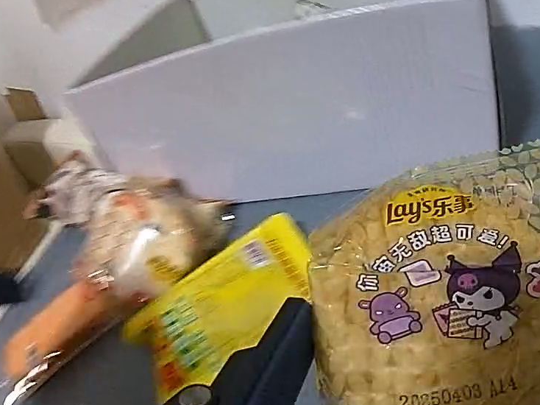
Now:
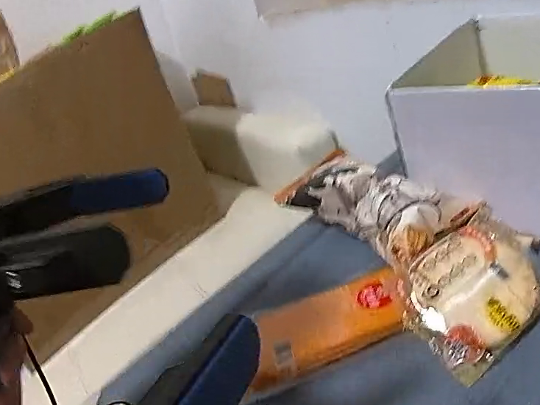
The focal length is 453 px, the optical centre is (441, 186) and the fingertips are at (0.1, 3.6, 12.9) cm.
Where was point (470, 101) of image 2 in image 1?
[145, 78]
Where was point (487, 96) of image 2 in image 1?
[159, 68]
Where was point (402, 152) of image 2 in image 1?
[101, 144]
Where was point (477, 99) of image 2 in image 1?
[151, 74]
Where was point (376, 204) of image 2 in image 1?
[85, 201]
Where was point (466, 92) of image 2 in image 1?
[139, 70]
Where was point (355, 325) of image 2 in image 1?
[82, 316]
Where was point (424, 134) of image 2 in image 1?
[113, 122]
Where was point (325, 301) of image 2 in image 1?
[64, 299]
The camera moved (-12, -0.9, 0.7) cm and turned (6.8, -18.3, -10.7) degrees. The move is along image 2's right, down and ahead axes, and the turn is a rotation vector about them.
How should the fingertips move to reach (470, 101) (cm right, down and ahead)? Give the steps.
In image 1: (145, 78)
Lens distortion: too large to triangulate
Depth ≈ 27.7 cm
Right of the camera = (x - centre x) * depth / focal length = (470 - 441) * 27.7 / 453 = 1.8 cm
Down from the camera = (y - centre y) * depth / focal length = (101 - 186) * 27.7 / 453 = -5.2 cm
From the fingertips = (right, down, depth) - fingertips = (1.8, -5.2, 27.7) - (0.1, 3.6, 12.9) = (1.7, -8.8, 14.8) cm
Is that point where the fingertips would close? no
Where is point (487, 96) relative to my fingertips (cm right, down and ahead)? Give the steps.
In image 1: (159, 68)
Lens distortion: too large to triangulate
Depth ≈ 27.0 cm
Right of the camera = (x - centre x) * depth / focal length = (487 - 441) * 27.0 / 453 = 2.7 cm
Down from the camera = (y - centre y) * depth / focal length = (96 - 186) * 27.0 / 453 = -5.4 cm
From the fingertips = (right, down, depth) - fingertips = (2.7, -5.4, 27.0) - (0.1, 3.6, 12.9) = (2.6, -9.0, 14.1) cm
Is that point where the fingertips would close? no
